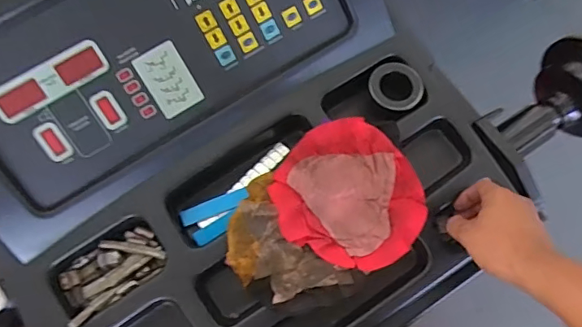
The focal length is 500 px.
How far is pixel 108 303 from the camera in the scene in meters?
0.548

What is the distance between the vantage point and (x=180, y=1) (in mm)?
536

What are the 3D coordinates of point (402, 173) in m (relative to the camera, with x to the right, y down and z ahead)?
(0.124, 0.011, 0.558)

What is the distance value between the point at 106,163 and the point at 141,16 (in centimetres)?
16.4

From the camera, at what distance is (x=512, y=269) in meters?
0.455

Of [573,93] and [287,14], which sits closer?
[287,14]

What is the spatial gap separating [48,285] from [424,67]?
0.502 meters

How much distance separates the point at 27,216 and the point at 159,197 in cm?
13.8

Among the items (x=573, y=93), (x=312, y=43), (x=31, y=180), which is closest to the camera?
(x=31, y=180)

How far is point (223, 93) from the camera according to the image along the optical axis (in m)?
0.576

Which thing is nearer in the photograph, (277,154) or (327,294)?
(327,294)

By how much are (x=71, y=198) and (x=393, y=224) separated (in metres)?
0.355

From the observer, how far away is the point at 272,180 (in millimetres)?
550

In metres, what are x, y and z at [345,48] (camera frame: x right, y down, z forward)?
(0.065, -0.139, 0.606)

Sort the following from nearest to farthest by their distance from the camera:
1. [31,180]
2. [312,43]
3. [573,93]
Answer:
[31,180] < [312,43] < [573,93]

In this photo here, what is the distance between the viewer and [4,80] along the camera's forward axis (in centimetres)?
50.5

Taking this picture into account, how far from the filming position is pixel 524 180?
2.031 feet

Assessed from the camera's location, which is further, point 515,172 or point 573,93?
point 573,93

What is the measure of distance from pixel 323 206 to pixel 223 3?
0.247 meters

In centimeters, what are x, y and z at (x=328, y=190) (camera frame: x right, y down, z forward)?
(4.1, 3.0, 55.2)

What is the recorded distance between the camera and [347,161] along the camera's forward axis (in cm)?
55.9

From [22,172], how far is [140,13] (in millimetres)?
206

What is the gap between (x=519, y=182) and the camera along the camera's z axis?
24.32 inches
